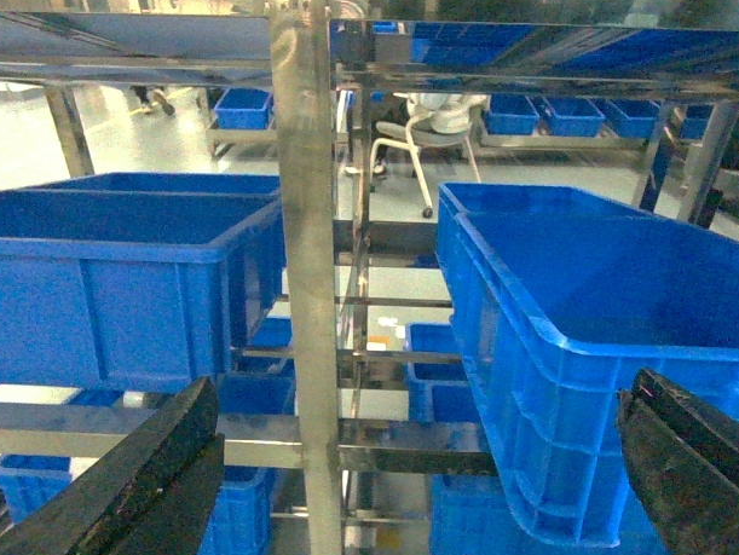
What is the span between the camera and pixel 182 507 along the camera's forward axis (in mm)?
87

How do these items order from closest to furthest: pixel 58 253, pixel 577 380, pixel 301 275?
1. pixel 577 380
2. pixel 301 275
3. pixel 58 253

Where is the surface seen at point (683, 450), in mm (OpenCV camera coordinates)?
(51, 28, 77)

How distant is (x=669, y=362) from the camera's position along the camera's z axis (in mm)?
297

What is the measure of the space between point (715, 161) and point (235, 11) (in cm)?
107.1

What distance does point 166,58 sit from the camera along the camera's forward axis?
0.57 meters

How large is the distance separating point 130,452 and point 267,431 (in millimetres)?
451

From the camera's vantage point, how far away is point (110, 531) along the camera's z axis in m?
0.07

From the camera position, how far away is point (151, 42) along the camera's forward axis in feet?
1.51

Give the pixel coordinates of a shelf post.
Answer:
(307,275)

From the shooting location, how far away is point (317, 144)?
0.34 meters

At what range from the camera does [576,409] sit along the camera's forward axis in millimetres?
317

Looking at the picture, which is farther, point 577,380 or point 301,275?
point 301,275

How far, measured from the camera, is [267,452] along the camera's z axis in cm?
49.6

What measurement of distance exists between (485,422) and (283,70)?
1.167ft

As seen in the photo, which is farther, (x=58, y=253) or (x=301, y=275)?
(x=58, y=253)

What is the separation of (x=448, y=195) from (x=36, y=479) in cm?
84.0

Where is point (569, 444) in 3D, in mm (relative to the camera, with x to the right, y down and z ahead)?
(136, 114, 328)
